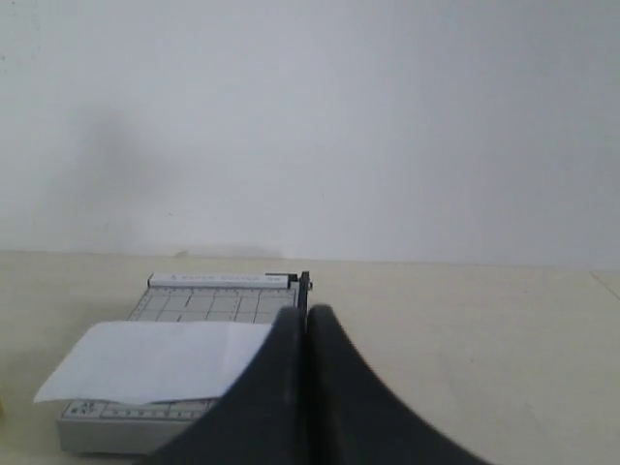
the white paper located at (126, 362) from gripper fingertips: 36.5 cm.
